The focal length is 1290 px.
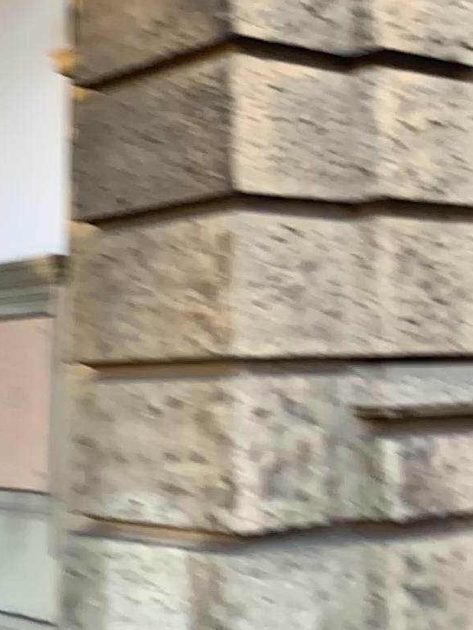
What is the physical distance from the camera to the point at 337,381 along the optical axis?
4152 millimetres

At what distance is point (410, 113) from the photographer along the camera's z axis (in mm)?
4320

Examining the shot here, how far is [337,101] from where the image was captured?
166 inches

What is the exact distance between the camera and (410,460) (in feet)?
14.0

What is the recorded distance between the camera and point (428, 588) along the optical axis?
14.0 feet

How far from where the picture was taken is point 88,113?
4587 mm

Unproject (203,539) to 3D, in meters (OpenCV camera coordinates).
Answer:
(-0.09, 0.67, 4.04)

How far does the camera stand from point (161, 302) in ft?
13.8

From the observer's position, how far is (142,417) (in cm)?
431

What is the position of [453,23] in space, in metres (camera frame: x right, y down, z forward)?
(0.76, -1.02, 4.41)

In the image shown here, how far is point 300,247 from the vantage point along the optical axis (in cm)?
411
